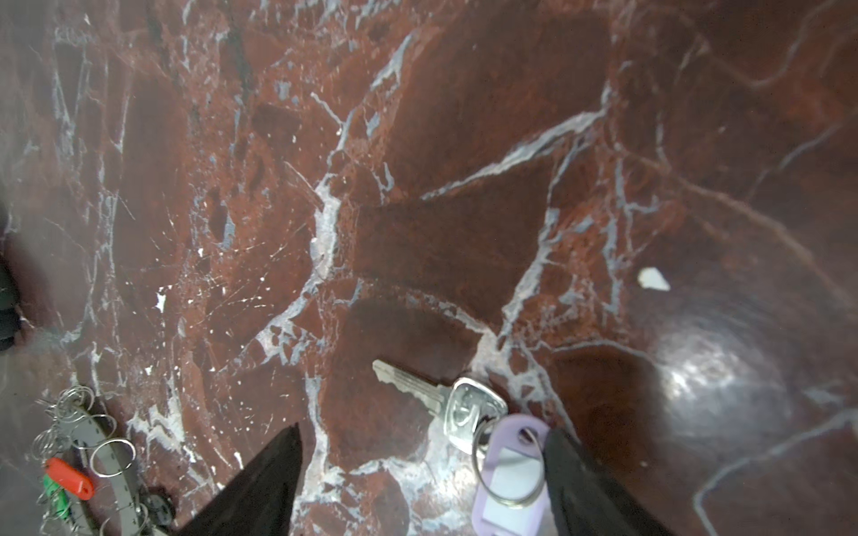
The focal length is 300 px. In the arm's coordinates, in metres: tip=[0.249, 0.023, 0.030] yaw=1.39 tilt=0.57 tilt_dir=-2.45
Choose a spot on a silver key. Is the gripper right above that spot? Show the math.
Silver key: at (466, 403)
Going straight down, the gripper lands at: (440, 406)
Error right in the picture ≈ 0.009 m
Error up in the picture ≈ 0.004 m
Picture right, in the arm's axes = (cos(yaw), sin(yaw)) = (cos(1.39), sin(1.39)) = (0.180, 0.984)
Picture up, in the arm's axes = (-sin(yaw), cos(yaw)) = (-0.984, 0.180)
Move = error right × picture right + error up × picture up = 0.009 × (0.180, 0.984) + 0.004 × (-0.984, 0.180) = (-0.002, 0.010) m
Target = tip + move = (0.249, 0.023) + (-0.002, 0.010) = (0.247, 0.033) m
Distance to move = √((-0.002)² + 0.010²) = 0.010 m
Lined up (within 0.02 m)? 0.010 < 0.02, so yes
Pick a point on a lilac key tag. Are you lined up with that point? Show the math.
Lilac key tag: at (507, 512)
Going straight down, the gripper lands at: (440, 406)
Error right in the picture ≈ 0.026 m
Error up in the picture ≈ -0.028 m
Picture right, in the arm's axes = (cos(yaw), sin(yaw)) = (cos(1.39), sin(1.39)) = (0.180, 0.984)
Picture up, in the arm's axes = (-sin(yaw), cos(yaw)) = (-0.984, 0.180)
Move = error right × picture right + error up × picture up = 0.026 × (0.180, 0.984) + (-0.028) × (-0.984, 0.180) = (0.032, 0.021) m
Target = tip + move = (0.249, 0.023) + (0.032, 0.021) = (0.281, 0.044) m
Distance to move = √(0.032² + 0.021²) = 0.038 m
Lined up (within 0.02 m)? 0.038 ≥ 0.02, so no
